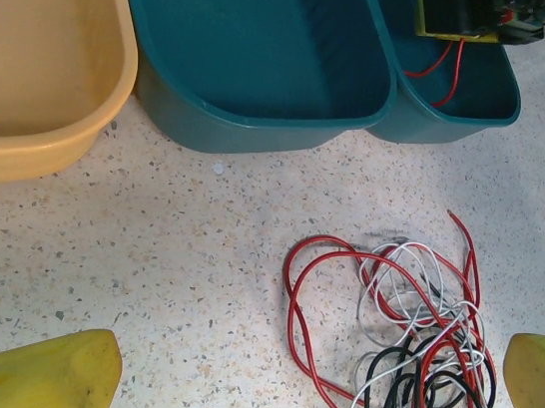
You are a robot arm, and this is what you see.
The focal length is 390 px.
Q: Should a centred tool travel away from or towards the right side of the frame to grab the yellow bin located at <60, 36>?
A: Away from.
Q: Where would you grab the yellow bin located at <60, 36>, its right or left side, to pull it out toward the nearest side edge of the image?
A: Left.
